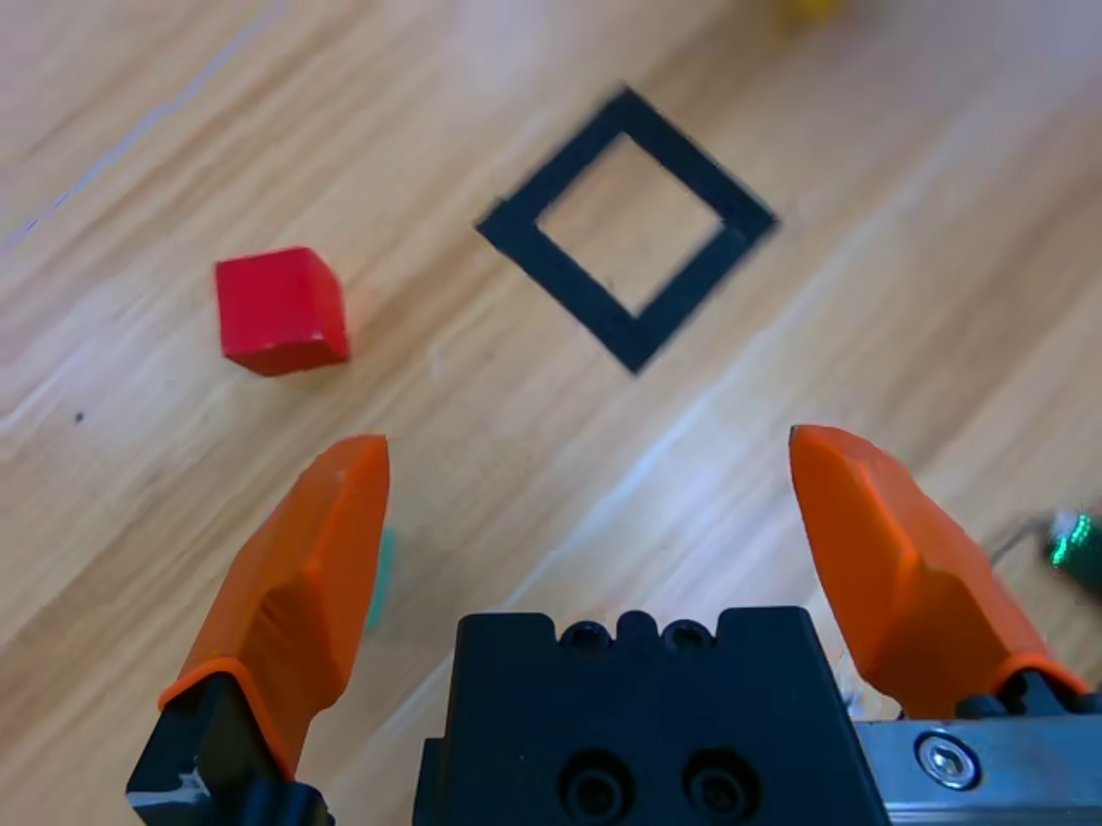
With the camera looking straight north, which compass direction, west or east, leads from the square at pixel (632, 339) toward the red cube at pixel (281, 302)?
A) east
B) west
B) west
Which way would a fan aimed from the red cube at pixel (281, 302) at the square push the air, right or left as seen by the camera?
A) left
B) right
B) right
